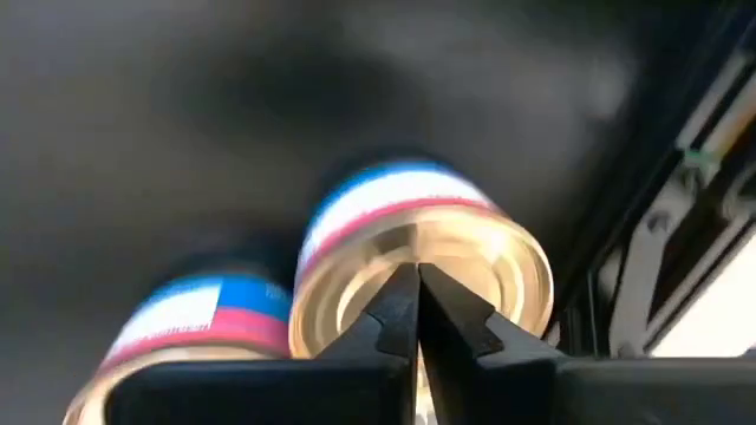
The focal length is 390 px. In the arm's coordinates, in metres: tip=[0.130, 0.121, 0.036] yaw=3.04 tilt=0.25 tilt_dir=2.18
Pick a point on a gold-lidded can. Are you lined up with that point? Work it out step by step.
Gold-lidded can: at (473, 254)
Where the gripper would land: (390, 198)
Error right in the picture ~ 0.018 m
Error up in the picture ~ 0.001 m
Picture right, in the arm's axes = (cos(yaw), sin(yaw)) = (cos(3.04), sin(3.04)) = (-0.995, 0.101)
Picture up, in the arm's axes = (-sin(yaw), cos(yaw)) = (-0.101, -0.995)
Move = error right * picture right + error up * picture up = 0.018 * (-0.995, 0.101) + 0.001 * (-0.101, -0.995) = (-0.018, 0.001) m
Target = tip + move = (0.130, 0.121) + (-0.018, 0.001) = (0.112, 0.122) m
Length of the move = sqrt((-0.018)**2 + 0.001**2) = 0.018 m
Lined up (within 0.02 m)? 0.018 < 0.02, so yes
